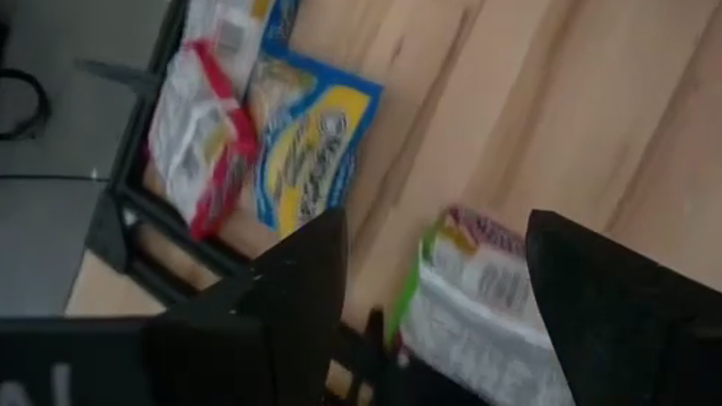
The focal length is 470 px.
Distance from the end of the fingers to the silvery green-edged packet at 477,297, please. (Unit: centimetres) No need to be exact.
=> 18
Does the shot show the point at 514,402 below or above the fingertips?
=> below
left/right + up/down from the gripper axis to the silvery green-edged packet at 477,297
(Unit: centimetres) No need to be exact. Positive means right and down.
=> [3, 12]
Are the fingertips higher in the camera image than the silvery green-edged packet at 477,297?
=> yes
